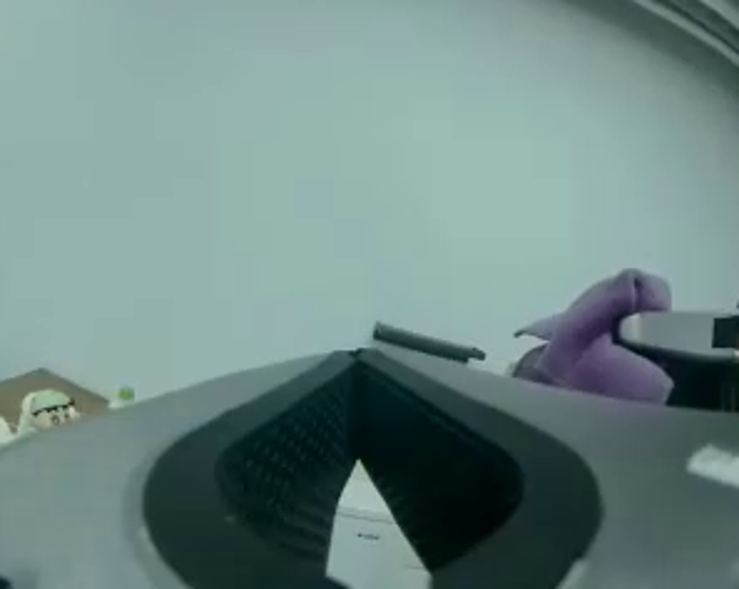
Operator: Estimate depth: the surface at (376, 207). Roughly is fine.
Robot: 1.07 m
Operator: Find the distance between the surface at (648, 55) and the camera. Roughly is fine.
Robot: 1.24 m
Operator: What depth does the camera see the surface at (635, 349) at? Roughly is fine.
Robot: 0.23 m
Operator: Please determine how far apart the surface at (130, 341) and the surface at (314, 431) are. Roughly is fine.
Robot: 1.10 m
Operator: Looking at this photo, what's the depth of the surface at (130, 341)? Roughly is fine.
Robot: 0.98 m
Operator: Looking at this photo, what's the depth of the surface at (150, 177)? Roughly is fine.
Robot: 0.97 m
